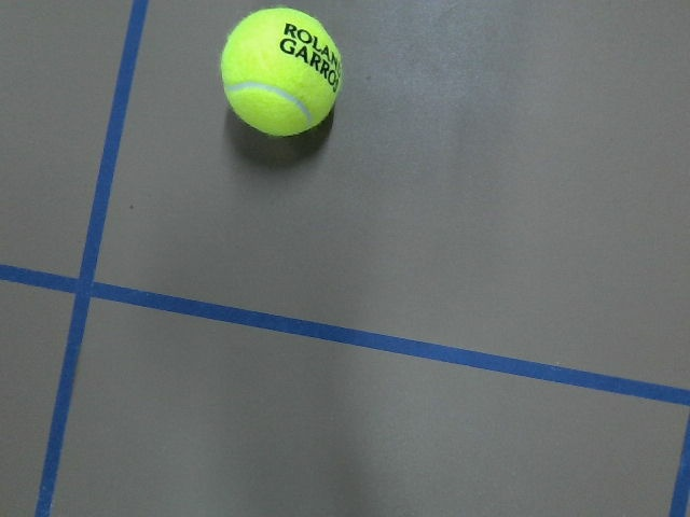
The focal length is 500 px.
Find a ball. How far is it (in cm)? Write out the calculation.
Pixel: (281, 65)
Opposite edges: (221, 72), (341, 72)
Span in pixels = 341 − 221 = 120 px
Physical span ≈ 6.6 cm
Depth = focal length × physical span ÷ span in pixels = 500 × 6.6 ÷ 120 = 27.5 cm
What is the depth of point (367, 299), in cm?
32.3
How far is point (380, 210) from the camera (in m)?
0.32
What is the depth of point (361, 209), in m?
0.32
